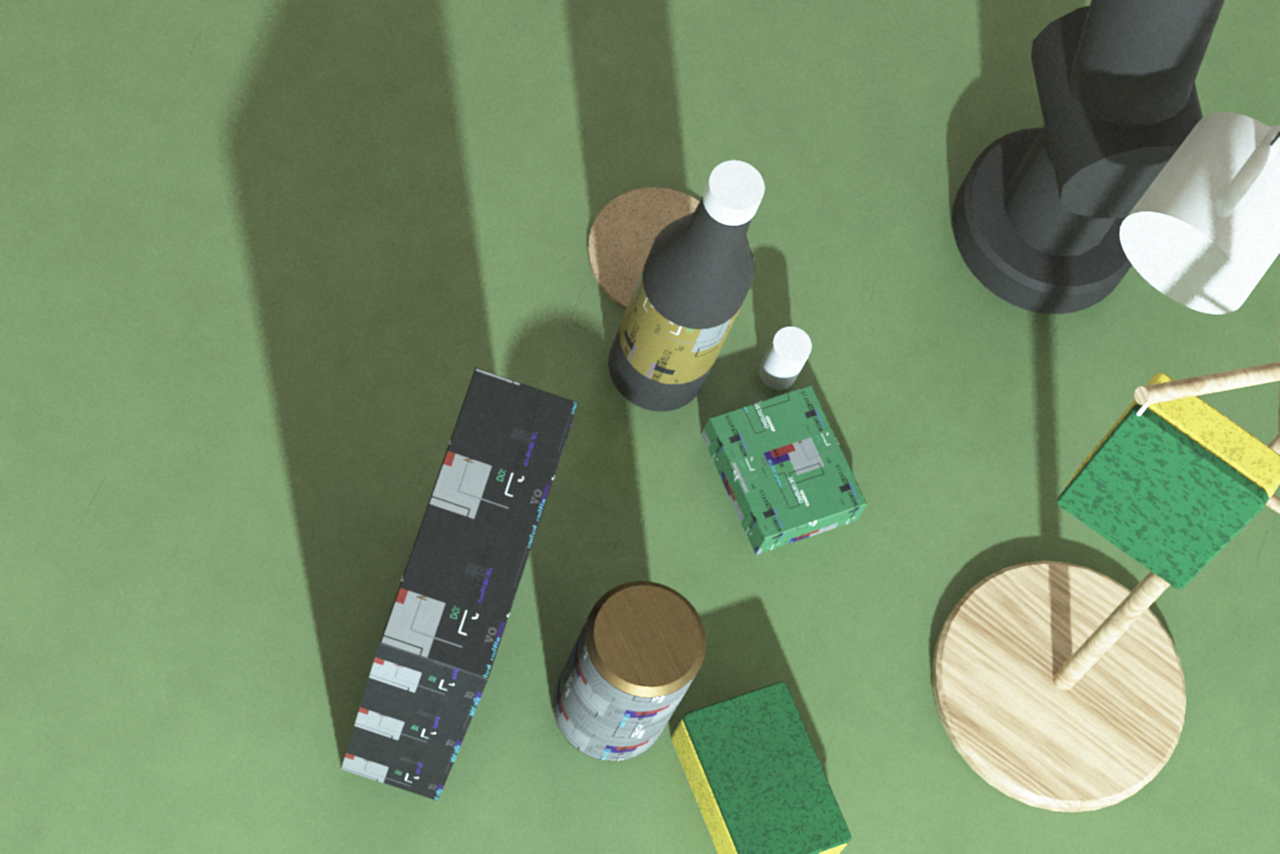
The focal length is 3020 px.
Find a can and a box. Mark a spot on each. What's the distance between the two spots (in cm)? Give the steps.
Can: at (628, 670), depth ≈ 160.6 cm
Box: at (783, 469), depth ≈ 177.7 cm
Offset across the image ≈ 13.8 cm
Depth offset = 177.7 − 160.6 = 17.1 cm
Straight-line distance = √(offset across the image² + depth offset²) = √(13.8² + 17.1²) = 22.0 cm
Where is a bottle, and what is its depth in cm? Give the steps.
Pixel: (688, 295)
Edges: (644, 264), (740, 305)
Apparent size = √((740 − 644)² + (305 − 264)²) = 104 px
Real size ≈ 5.9 cm
Distance from the camera = focal length × real size / apparent size = 3020 × 5.9 / 104 = 171.3 cm
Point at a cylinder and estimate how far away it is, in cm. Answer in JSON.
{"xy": [785, 358], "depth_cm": 179.1}
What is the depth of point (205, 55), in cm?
184.9
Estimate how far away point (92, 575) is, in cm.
170.2
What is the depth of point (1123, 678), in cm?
177.6
